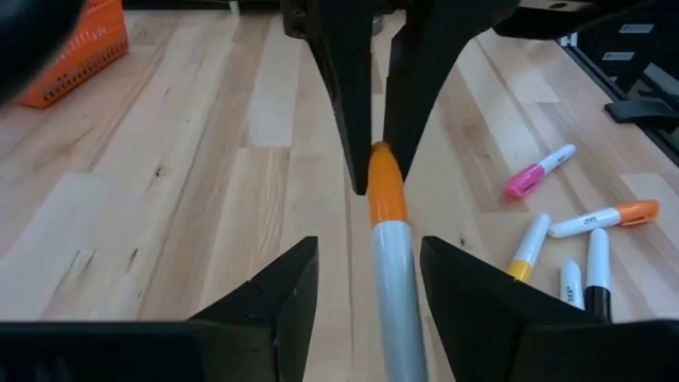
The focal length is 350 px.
**Question:** Suppose a toy car drives from the orange bin at [96, 47] straight to the photo's right side. Does it have to cross the middle of the photo?
[A] yes [B] no
**Answer:** A

**Question:** Is the left half of the image free of the pink marker at [522, 185]?
[A] no [B] yes
**Answer:** B

**Question:** A person faces the camera. To push the pink marker at [522, 185] toward the orange-capped marker at [638, 212], which way should they slide it, their right or left?
[A] right [B] left
**Answer:** B

**Question:** To centre the orange-capped marker at [638, 212] by extending the frame, which side should I extend, left or right?
[A] right [B] left
**Answer:** A

